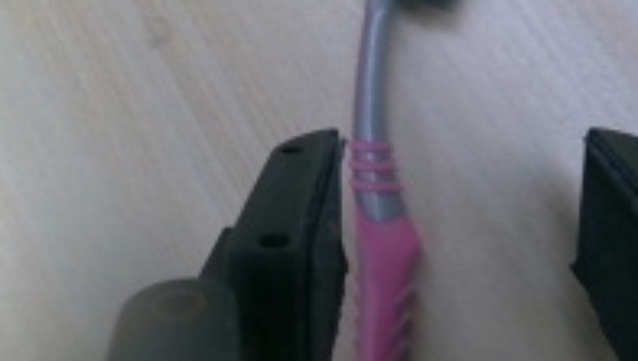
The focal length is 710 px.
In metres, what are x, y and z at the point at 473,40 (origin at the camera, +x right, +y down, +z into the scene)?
(0.030, -0.027, 0.131)

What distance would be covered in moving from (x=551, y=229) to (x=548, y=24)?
38 mm

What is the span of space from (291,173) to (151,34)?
0.239 feet

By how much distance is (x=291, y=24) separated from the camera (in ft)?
0.46

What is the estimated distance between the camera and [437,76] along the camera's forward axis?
0.13 meters

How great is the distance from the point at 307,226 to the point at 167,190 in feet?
0.23

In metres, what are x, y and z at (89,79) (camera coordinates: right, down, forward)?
(-0.046, -0.021, 0.150)

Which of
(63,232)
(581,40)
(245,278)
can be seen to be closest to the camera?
(245,278)

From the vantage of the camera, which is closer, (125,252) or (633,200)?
(633,200)

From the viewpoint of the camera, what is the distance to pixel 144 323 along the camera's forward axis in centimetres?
6.9

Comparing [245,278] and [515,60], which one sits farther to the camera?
[515,60]

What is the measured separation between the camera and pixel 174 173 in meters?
0.14

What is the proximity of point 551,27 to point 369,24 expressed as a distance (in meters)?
0.03

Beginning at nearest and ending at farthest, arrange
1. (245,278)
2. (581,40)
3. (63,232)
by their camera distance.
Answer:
1. (245,278)
2. (581,40)
3. (63,232)

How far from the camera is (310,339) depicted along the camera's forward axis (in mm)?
76

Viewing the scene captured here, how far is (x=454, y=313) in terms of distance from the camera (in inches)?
5.03

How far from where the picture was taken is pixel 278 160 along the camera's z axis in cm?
9.3

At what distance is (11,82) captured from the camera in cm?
15.4

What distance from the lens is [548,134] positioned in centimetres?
12.6

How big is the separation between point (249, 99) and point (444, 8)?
0.138 ft

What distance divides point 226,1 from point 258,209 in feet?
0.25

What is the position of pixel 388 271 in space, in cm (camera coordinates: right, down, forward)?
(1.2, 1.5, 12.0)

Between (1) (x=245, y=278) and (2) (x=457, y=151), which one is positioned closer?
(1) (x=245, y=278)
